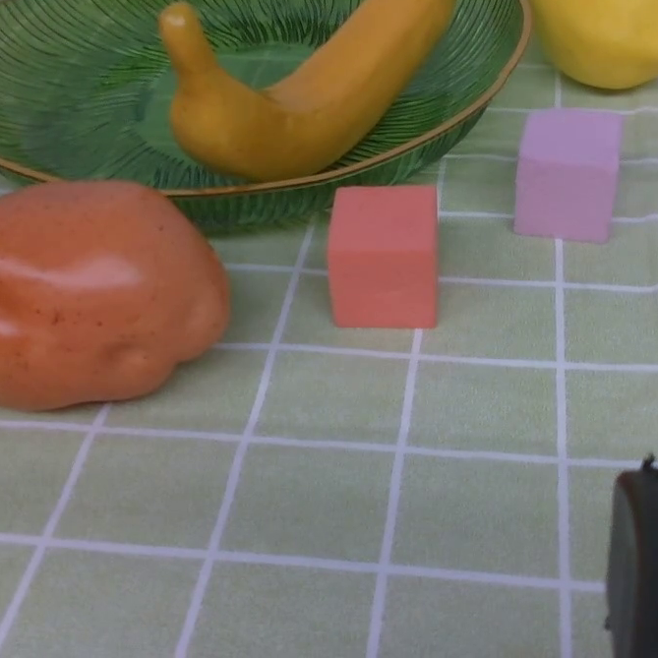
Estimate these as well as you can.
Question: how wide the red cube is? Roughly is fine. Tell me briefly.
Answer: roughly 35 mm

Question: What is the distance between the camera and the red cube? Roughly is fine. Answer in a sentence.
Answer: The depth is 279 mm.

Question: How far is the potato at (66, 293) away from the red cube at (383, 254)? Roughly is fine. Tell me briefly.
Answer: About 94 mm apart.

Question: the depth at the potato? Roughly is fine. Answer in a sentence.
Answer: The camera is 254 mm from the potato.

